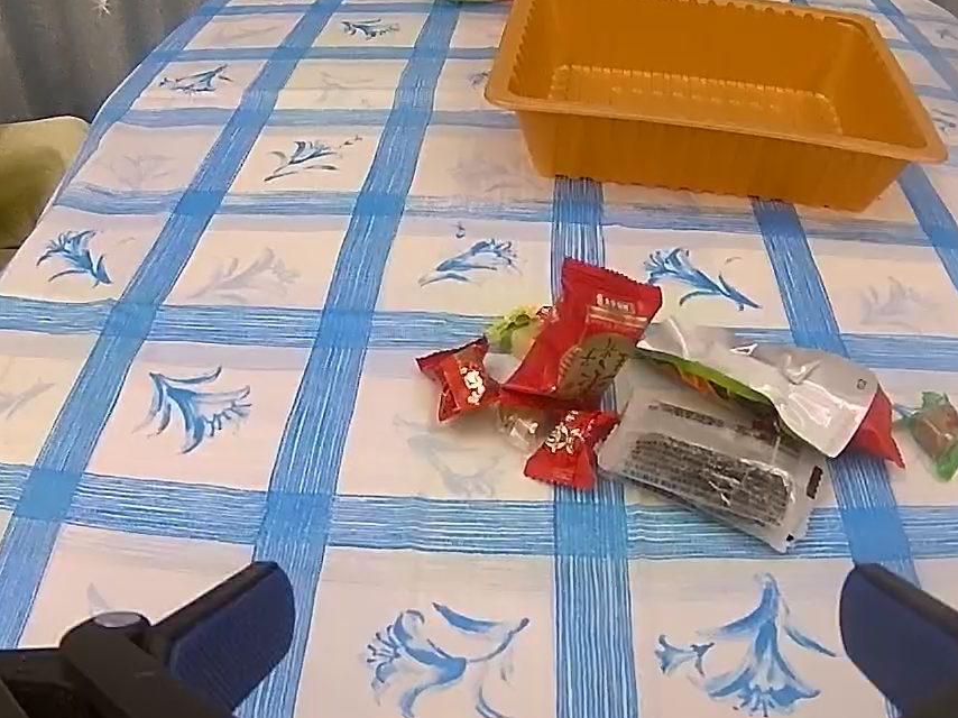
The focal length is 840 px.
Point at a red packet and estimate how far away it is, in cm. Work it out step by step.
Pixel: (563, 459)
Endpoints: (556, 484), (583, 410)
Apparent span = √((583 - 556)² + (484 - 410)²) = 79 px
True span ≈ 3.1 cm
Depth = focal length × true span / apparent span = 840 × 3.1 / 79 = 33.0 cm
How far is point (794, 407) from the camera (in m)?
0.34
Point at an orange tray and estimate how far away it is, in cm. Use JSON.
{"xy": [774, 89], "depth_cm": 60.7}
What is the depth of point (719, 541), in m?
0.32
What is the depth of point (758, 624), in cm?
29.3
